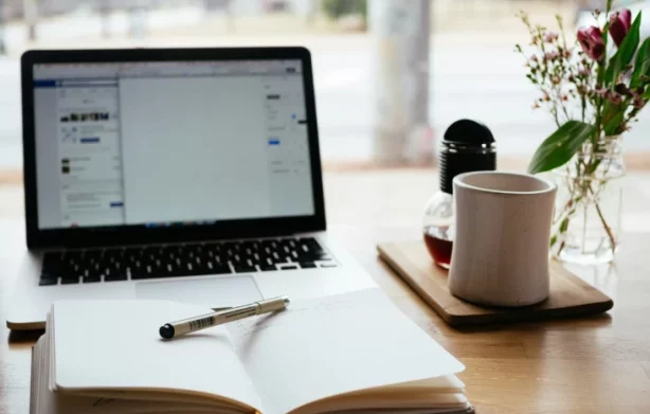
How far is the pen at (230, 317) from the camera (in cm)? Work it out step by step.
Opposite edges: (159, 333), (289, 299)
Physical size across the line of sight ≈ 13.0 cm
Size in the image = √((289 - 159)² + (333 - 299)²) = 134 px
Focal length ≈ 780 px
Distance = focal length × physical size / size in the image = 780 × 13.0 / 134 = 75.7 cm
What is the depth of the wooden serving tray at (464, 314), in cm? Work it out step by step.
Opposite edges: (389, 267), (612, 300)
Physical size across the line of sight ≈ 26.5 cm
Size in the image = √((612 - 389)² + (300 - 267)²) = 225 px
Distance = focal length × physical size / size in the image = 780 × 26.5 / 225 = 91.9 cm
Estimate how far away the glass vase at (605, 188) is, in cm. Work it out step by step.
Opposite edges: (606, 138), (606, 262)
Physical size across the line of sight ≈ 16.9 cm
Size in the image = 262 - 138 = 124 px
Distance = focal length × physical size / size in the image = 780 × 16.9 / 124 = 106.3 cm
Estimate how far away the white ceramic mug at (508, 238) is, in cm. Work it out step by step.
Opposite edges: (502, 172), (502, 307)
Physical size across the line of sight ≈ 15.1 cm
Size in the image = 307 - 172 = 135 px
Distance = focal length × physical size / size in the image = 780 × 15.1 / 135 = 87.2 cm
